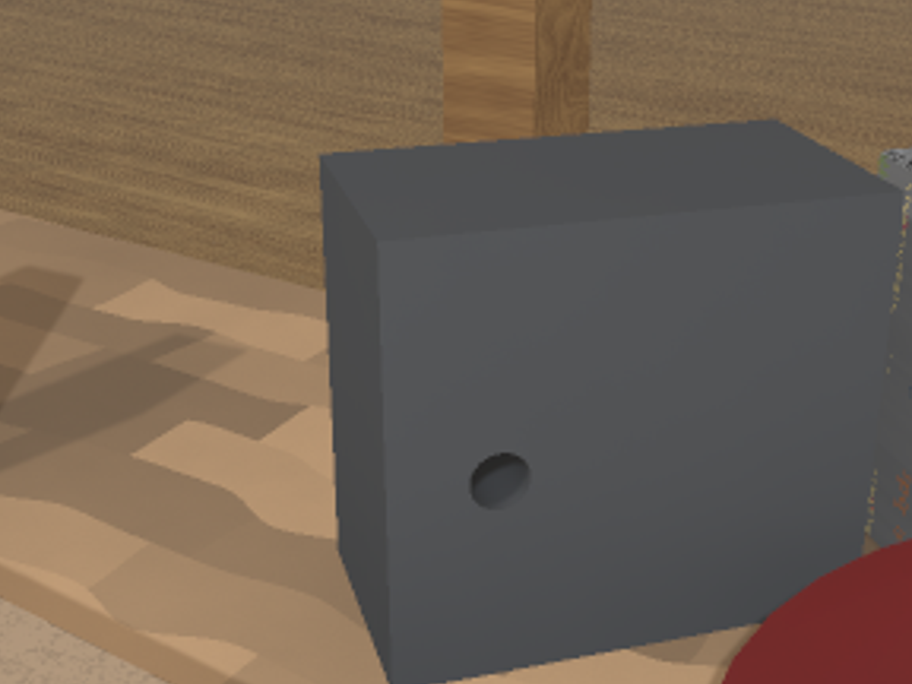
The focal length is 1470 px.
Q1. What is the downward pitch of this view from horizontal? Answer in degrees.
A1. 24

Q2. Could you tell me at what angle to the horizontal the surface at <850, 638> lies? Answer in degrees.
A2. 23

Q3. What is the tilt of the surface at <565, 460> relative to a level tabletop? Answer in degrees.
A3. 90

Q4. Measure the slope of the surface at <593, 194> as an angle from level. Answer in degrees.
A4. 0

